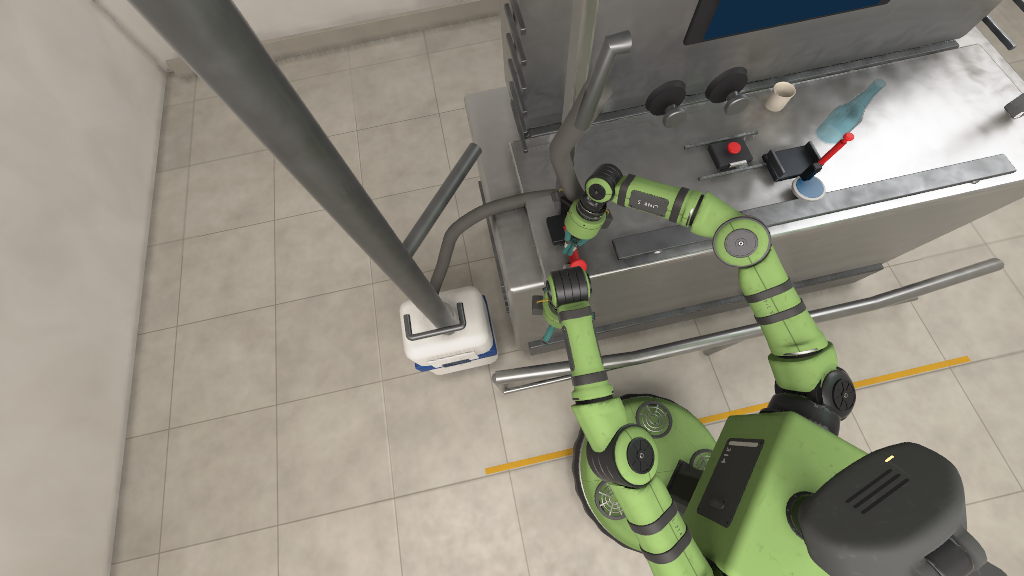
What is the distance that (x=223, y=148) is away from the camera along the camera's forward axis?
2365mm

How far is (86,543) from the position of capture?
157.9cm

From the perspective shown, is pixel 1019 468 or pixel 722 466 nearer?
pixel 722 466

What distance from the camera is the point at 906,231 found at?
134.6cm

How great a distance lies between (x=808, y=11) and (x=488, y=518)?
71.60 inches

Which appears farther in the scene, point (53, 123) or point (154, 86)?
point (154, 86)

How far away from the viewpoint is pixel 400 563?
5.256ft

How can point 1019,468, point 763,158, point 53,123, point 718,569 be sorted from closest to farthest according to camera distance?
point 718,569 < point 763,158 < point 1019,468 < point 53,123

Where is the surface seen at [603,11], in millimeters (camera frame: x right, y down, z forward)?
(206, -621, 889)

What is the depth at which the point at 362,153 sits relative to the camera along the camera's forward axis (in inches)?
90.65

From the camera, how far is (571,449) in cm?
171.1

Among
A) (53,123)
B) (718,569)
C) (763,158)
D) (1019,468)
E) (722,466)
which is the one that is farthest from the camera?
(53,123)

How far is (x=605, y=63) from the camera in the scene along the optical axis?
46.5 centimetres

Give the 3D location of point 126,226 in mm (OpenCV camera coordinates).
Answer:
(-2010, -321, 2062)

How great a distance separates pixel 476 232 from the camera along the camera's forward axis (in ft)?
6.866

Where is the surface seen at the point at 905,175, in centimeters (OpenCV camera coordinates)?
(106.0, -30.3, 106.6)

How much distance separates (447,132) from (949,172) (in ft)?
6.860

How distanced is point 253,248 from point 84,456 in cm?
110.1

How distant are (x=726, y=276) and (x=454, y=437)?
128.2 centimetres

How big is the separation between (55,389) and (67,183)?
937 mm

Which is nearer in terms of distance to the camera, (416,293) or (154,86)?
(416,293)

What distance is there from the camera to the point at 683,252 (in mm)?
1037

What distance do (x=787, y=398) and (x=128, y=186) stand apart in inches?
118.59
